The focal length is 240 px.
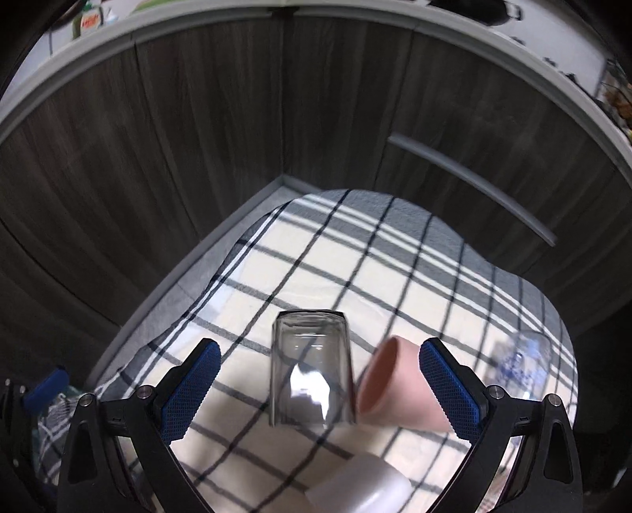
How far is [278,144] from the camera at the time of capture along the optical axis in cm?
80.9

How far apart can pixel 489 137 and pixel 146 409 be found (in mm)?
694

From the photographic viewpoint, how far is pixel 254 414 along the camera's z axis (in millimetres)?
189

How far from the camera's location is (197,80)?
1.253 feet

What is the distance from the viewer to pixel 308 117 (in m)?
0.676

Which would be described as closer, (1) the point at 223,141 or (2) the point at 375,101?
(2) the point at 375,101

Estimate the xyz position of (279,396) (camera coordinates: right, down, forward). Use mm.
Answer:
(-37, 115, 201)

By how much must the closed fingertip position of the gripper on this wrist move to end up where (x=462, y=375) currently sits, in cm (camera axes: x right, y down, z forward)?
(5.3, 0.3, -5.5)

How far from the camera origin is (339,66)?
1.587ft

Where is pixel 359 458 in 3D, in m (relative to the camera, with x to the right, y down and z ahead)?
(0.030, 0.144, 0.145)

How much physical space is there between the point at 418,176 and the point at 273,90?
1.720 ft

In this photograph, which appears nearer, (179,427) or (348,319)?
(179,427)

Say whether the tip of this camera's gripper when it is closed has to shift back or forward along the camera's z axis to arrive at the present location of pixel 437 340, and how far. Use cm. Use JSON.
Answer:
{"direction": "back", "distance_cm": 2.9}

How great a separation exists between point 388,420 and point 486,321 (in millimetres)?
193

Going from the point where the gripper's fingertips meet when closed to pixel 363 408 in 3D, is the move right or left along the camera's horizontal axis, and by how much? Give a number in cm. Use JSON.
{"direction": "right", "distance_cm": 3.4}

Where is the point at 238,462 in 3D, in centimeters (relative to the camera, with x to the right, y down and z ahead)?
(-7.4, 17.4, 16.2)

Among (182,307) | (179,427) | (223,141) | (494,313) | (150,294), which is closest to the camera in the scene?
(179,427)

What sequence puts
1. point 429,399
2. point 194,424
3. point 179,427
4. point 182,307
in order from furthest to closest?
point 182,307 → point 194,424 → point 429,399 → point 179,427

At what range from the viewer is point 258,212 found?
0.941 meters

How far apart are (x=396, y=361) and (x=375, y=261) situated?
0.147 meters

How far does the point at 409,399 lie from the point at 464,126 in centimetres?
60.3

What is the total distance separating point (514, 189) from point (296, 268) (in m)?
0.605

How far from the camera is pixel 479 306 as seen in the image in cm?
26.4

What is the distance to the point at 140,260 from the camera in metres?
0.542

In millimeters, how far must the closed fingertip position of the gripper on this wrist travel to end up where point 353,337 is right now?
116

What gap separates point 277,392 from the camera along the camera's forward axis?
20.2 centimetres

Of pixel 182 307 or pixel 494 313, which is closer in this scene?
pixel 494 313
